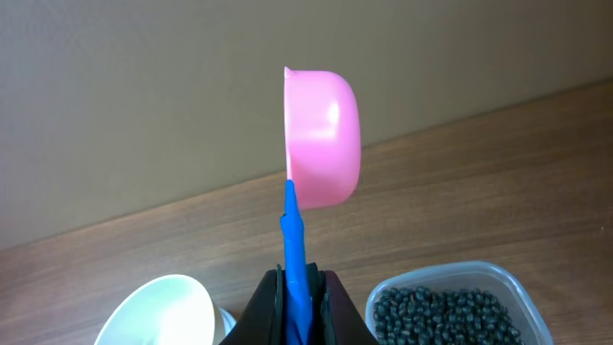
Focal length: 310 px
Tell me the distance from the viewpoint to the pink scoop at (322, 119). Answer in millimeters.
Close to 129 mm.

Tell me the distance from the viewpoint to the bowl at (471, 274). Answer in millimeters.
Close to 337 mm.

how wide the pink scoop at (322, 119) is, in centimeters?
About 3 cm across.

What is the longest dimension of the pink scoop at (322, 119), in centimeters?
I make the pink scoop at (322, 119) about 6 cm.

